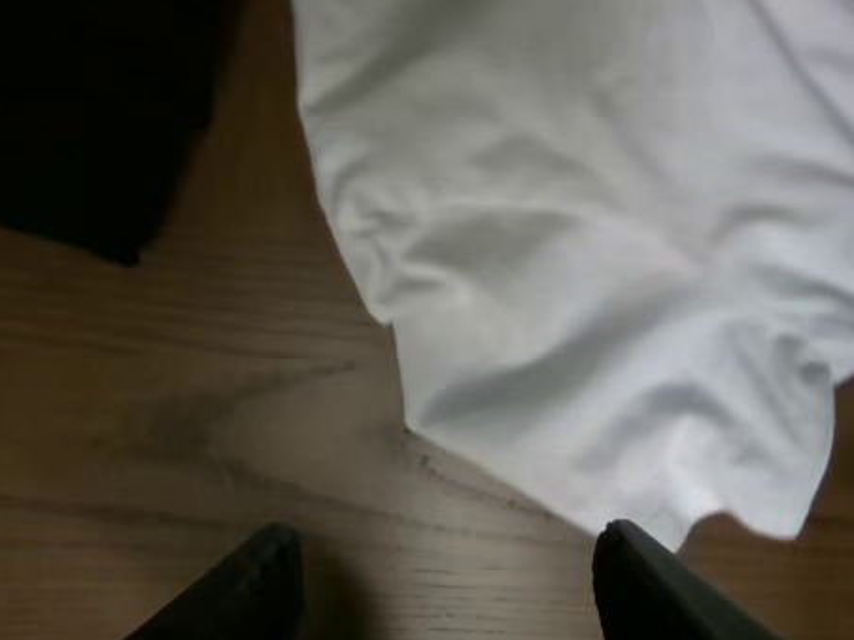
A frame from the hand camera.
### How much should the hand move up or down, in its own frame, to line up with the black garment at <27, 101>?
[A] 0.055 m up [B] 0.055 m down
A

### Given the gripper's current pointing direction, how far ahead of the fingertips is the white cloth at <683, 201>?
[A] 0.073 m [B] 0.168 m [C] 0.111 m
B

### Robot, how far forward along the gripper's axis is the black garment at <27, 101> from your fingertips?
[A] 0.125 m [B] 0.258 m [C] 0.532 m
A

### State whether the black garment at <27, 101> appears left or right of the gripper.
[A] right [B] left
B

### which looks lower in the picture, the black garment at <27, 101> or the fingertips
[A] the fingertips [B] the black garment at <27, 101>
A

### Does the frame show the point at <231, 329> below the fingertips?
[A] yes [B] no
B

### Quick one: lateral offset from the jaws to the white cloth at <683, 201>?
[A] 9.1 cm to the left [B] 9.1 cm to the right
B

